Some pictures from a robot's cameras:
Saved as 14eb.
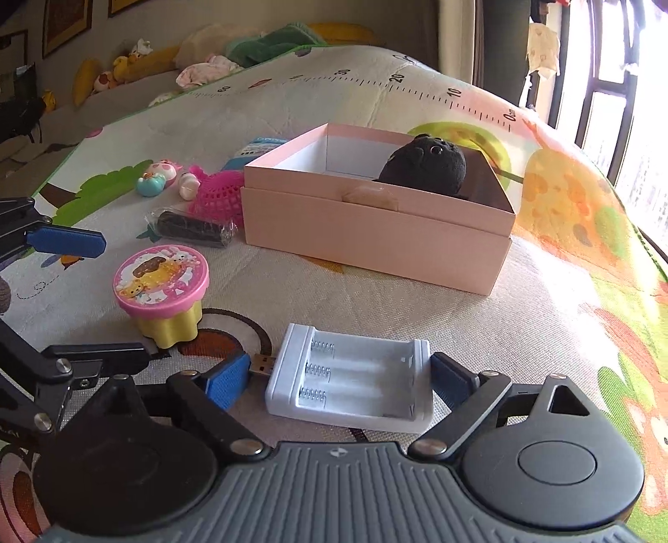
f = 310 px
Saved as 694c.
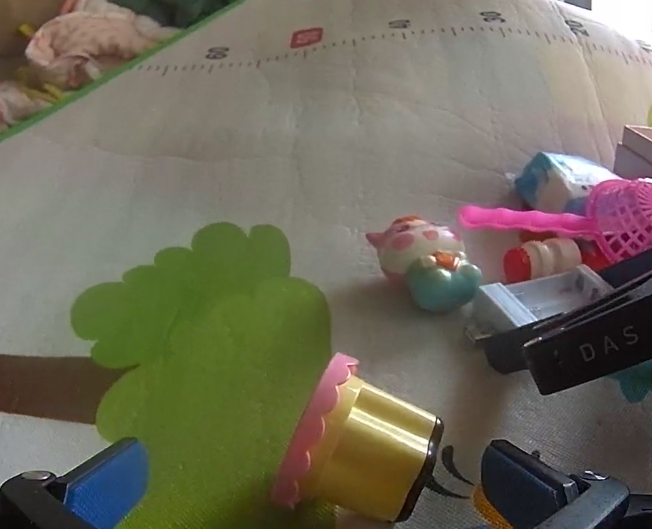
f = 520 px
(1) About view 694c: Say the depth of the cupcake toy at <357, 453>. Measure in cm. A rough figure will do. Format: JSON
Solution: {"answer_cm": 15}
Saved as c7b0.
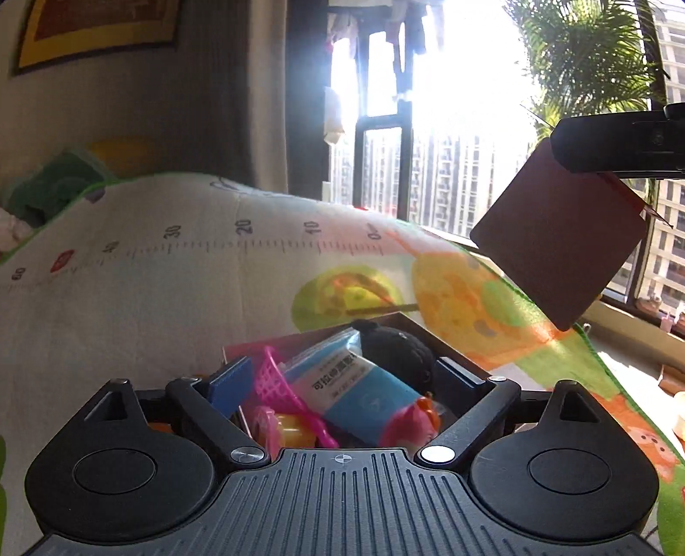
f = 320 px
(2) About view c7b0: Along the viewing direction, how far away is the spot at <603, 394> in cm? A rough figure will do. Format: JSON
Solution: {"answer_cm": 32}
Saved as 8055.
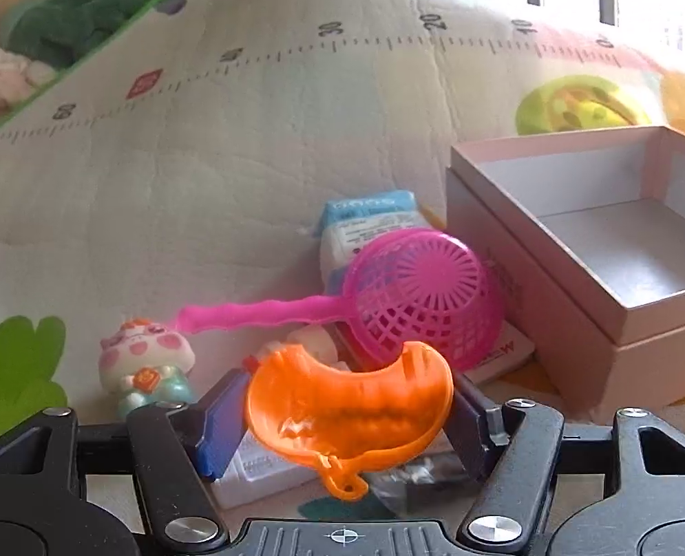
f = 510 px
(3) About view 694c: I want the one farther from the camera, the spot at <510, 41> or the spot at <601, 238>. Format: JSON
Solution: {"answer": "spot at <510, 41>"}
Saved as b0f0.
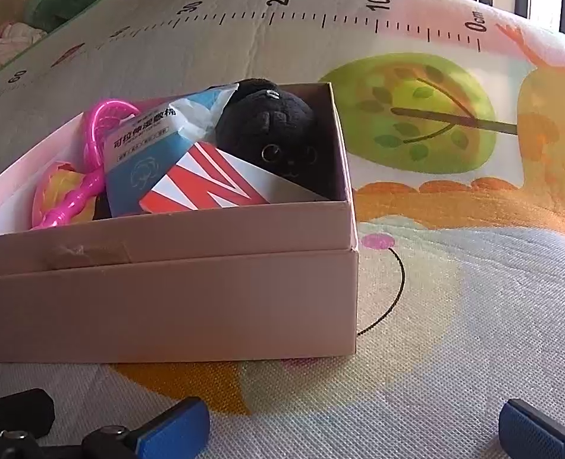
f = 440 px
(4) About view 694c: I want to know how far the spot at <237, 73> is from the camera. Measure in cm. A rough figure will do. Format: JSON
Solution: {"answer_cm": 50}
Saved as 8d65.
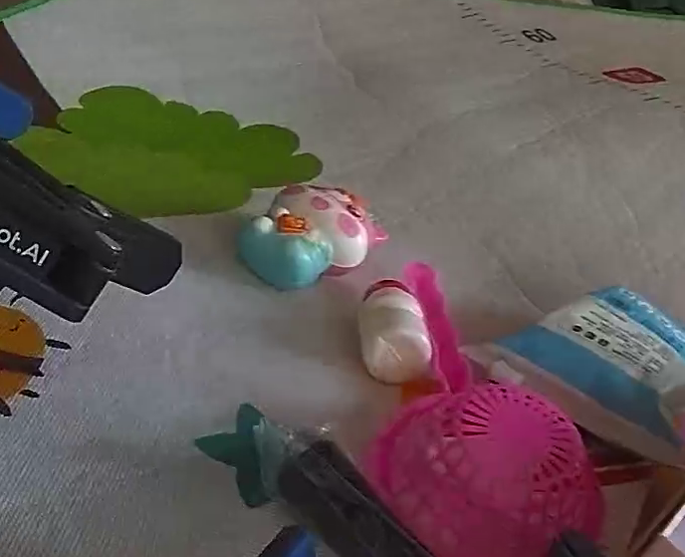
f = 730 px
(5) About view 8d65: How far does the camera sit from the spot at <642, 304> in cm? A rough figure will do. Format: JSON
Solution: {"answer_cm": 31}
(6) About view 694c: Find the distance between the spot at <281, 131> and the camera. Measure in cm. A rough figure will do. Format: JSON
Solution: {"answer_cm": 41}
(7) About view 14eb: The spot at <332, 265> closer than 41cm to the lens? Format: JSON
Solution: {"answer": true}
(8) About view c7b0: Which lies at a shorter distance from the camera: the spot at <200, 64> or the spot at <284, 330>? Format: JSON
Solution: {"answer": "spot at <284, 330>"}
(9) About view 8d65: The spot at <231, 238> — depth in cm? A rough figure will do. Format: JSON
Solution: {"answer_cm": 35}
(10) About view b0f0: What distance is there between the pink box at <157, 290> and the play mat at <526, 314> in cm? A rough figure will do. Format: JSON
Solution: {"answer_cm": 16}
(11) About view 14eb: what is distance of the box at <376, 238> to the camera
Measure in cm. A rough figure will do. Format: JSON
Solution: {"answer_cm": 21}
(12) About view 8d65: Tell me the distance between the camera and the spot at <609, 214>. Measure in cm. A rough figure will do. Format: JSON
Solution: {"answer_cm": 41}
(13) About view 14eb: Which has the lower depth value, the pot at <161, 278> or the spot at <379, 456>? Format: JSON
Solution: {"answer": "spot at <379, 456>"}
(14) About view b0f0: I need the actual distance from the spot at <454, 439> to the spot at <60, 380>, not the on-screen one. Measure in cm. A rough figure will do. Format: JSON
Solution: {"answer_cm": 16}
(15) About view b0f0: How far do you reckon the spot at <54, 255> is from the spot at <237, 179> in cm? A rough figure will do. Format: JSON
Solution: {"answer_cm": 10}
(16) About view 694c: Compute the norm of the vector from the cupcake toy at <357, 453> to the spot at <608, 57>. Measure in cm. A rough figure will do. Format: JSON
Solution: {"answer_cm": 52}
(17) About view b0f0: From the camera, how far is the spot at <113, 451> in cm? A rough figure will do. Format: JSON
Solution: {"answer_cm": 8}
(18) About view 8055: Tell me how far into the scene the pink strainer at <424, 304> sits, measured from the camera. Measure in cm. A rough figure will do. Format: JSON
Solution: {"answer_cm": 24}
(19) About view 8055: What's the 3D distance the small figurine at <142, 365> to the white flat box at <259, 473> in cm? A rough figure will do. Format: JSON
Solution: {"answer_cm": 8}
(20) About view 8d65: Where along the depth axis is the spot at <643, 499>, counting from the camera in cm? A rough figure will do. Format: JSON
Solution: {"answer_cm": 25}
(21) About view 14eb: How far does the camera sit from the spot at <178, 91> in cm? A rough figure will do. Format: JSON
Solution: {"answer_cm": 75}
